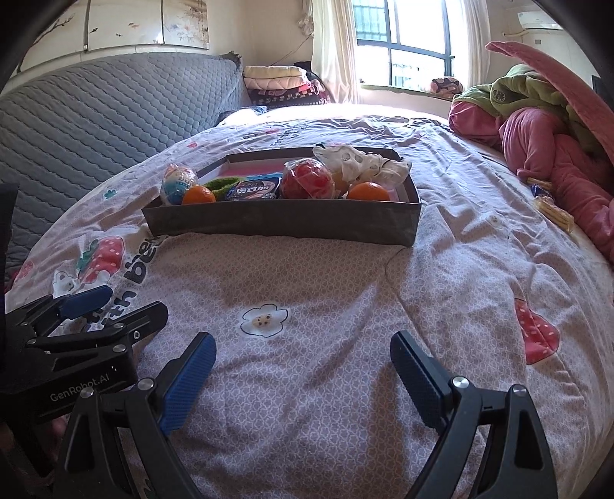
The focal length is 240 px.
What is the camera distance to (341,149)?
211mm

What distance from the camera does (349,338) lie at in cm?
12.9

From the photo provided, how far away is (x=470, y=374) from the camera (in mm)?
95

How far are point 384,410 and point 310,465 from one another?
43 millimetres

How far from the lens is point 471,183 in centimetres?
31.1

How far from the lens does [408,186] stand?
21.7 centimetres

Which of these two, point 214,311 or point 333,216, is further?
point 333,216

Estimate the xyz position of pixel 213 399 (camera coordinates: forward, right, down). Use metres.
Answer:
(0.102, -0.047, 0.068)

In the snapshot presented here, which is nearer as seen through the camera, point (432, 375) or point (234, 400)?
point (432, 375)

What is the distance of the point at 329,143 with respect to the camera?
48.4 cm

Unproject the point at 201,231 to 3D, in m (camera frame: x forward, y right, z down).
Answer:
(0.228, -0.108, -0.039)

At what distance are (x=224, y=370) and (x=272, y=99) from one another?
206.2cm

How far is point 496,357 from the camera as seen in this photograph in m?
0.10

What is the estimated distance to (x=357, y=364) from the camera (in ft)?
0.38

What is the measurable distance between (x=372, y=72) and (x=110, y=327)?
12.036ft

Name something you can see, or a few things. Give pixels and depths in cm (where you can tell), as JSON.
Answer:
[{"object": "wrapped red ball", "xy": [307, 179], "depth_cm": 18.7}, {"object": "shallow dark box", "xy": [284, 223], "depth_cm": 20.0}, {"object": "white cloth", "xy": [365, 163], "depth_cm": 20.7}, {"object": "grey quilted headboard", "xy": [96, 115]}, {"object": "snack packet", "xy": [253, 190], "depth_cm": 22.4}, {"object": "wrapped blue-and-white egg toy", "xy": [177, 184], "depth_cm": 24.0}]

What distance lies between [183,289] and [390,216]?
17.5 cm

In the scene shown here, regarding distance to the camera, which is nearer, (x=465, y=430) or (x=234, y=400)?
(x=465, y=430)
